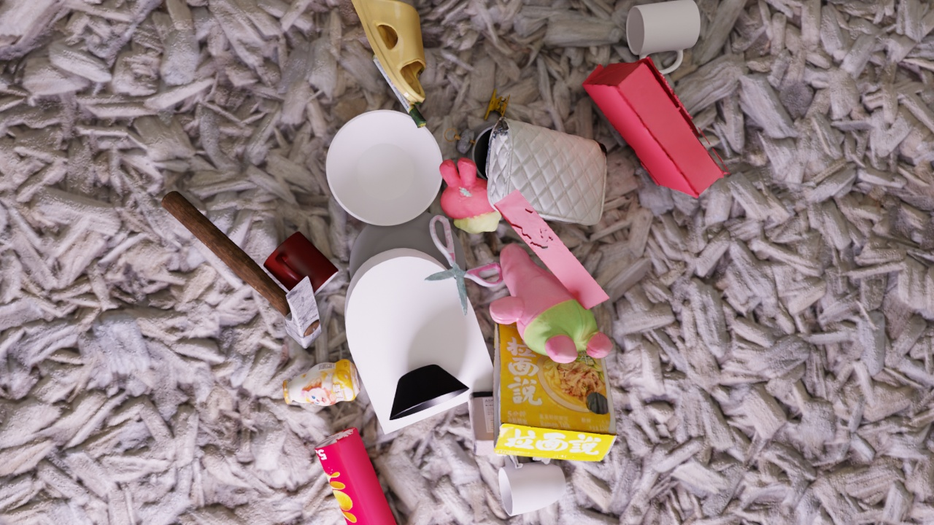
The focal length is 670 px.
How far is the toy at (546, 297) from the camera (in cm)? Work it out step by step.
Edge pixels: (499, 258), (611, 350)
Real span across the line of sight ≈ 21.2 cm
Span in the image = √((611 − 499)² + (350 − 258)²) = 145 px
Distance = focal length × real span ÷ span in the image = 670 × 21.2 ÷ 145 = 98.0 cm
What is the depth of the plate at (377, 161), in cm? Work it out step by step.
Edge pixels: (326, 160), (442, 160)
Real span across the line of sight ≈ 17.8 cm
Span in the image = 442 − 326 = 116 px
Distance = focal length × real span ÷ span in the image = 670 × 17.8 ÷ 116 = 102.8 cm
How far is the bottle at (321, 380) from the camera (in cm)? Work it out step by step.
Edge pixels: (283, 393), (358, 379)
Real span across the line of sight ≈ 11.4 cm
Span in the image = √((358 − 283)² + (393 − 379)²) = 76 px
Distance = focal length × real span ÷ span in the image = 670 × 11.4 ÷ 76 = 100.5 cm
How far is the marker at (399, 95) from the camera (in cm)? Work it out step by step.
Edge pixels: (373, 55), (422, 127)
Real span across the line of sight ≈ 13.2 cm
Span in the image = √((422 − 373)² + (127 − 55)²) = 87 px
Distance = focal length × real span ÷ span in the image = 670 × 13.2 ÷ 87 = 101.7 cm
